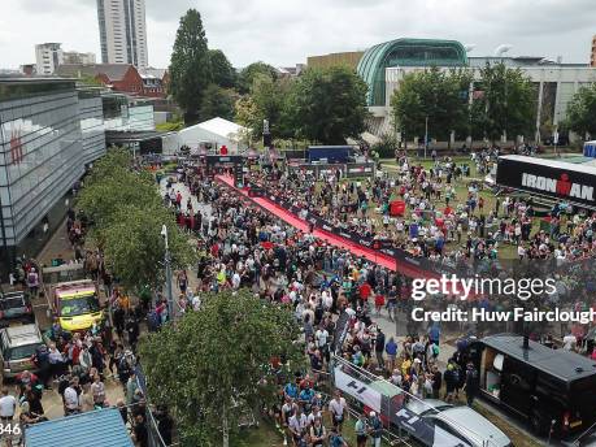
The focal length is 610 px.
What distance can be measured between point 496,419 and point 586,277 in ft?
23.1

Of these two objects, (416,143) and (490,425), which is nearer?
(490,425)

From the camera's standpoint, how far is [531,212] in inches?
1326

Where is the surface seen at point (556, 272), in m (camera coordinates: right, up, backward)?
(7.99, -1.51, -18.42)

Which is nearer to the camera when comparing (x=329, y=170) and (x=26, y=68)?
(x=329, y=170)

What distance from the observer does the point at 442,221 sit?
29729 mm

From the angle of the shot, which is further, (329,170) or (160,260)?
(329,170)

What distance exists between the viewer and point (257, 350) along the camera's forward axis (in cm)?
1103

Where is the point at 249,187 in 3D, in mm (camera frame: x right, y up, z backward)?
(-2972, 2221, -37856)

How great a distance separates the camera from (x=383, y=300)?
2000 cm

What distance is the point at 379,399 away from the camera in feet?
43.9

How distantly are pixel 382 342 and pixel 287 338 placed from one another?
4.98 meters

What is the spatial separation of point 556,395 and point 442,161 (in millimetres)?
47248

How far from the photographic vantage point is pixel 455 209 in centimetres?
3562

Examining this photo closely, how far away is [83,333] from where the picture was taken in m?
18.2

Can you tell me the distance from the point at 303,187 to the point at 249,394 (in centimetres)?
2961

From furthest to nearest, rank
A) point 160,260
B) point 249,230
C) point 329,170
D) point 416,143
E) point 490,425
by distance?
point 416,143 > point 329,170 > point 249,230 > point 160,260 > point 490,425

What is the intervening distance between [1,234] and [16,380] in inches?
356

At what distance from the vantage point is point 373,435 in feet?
41.3

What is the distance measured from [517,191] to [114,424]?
107ft

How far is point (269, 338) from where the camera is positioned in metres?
11.2

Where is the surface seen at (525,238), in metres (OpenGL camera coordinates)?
(10.89, -0.71, -28.59)

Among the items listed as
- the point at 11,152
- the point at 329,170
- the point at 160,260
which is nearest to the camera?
the point at 160,260
